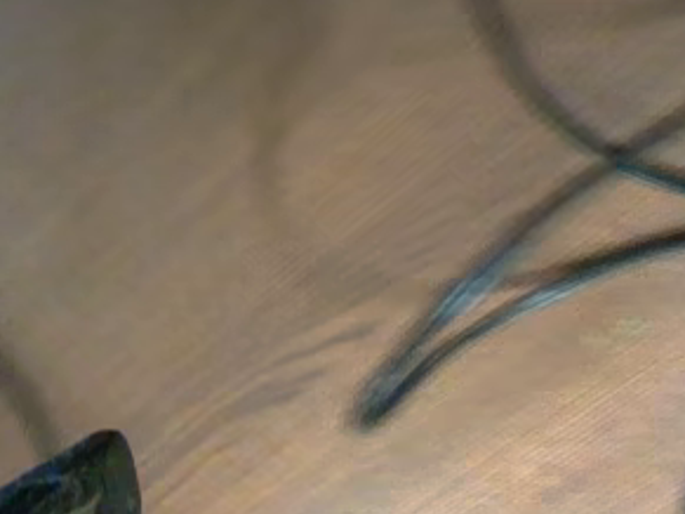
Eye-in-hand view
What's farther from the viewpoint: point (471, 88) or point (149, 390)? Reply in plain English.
Looking at point (471, 88) and point (149, 390), the one further back is point (149, 390).
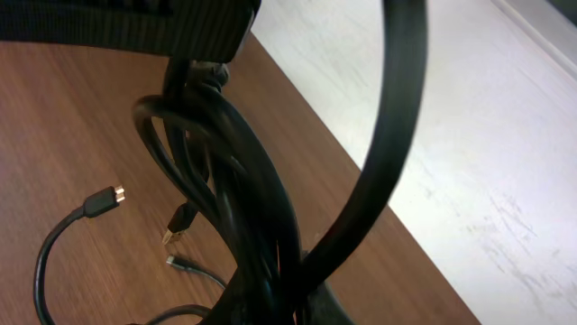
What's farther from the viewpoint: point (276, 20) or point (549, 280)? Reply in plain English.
Looking at point (276, 20) and point (549, 280), the one further back is point (276, 20).
